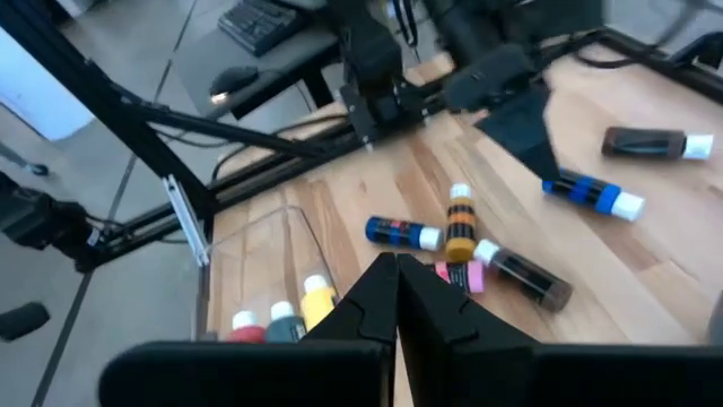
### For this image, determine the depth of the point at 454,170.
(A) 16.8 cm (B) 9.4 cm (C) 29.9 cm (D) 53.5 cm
D

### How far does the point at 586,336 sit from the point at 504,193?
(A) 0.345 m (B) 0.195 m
B

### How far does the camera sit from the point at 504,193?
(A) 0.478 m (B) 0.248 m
A

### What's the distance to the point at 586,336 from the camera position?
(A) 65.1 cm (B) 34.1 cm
B

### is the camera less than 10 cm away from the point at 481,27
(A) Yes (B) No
B

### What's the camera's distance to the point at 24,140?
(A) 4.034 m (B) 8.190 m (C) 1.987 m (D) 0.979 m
A

